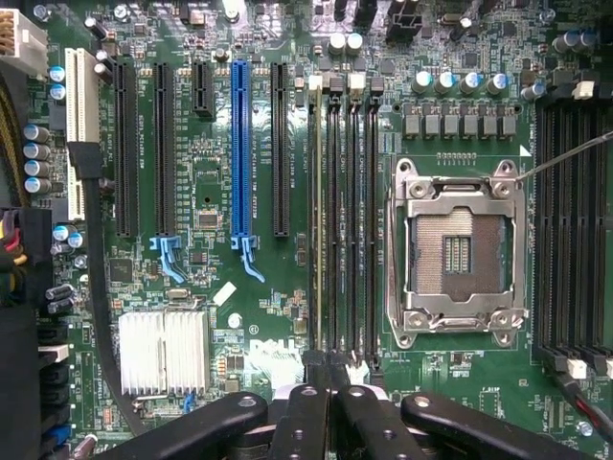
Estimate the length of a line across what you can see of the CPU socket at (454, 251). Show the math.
Actual size ≈ 8.3 cm
Endpoints: (454, 177), (456, 331)
Size in pixels = sqrt((456 - 454)^2 + (331 - 177)^2) = 154 px
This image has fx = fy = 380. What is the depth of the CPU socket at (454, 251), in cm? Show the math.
Depth = focal length * actual size / size in pixels = 380 * 8.3 / 154 = 20.5 cm
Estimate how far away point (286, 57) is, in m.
0.203
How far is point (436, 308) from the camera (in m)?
0.203
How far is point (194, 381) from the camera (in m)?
0.198
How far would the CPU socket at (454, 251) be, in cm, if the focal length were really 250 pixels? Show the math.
Depth = focal length * actual size / size in pixels = 250 * 8.3 / 154 = 13.5 cm
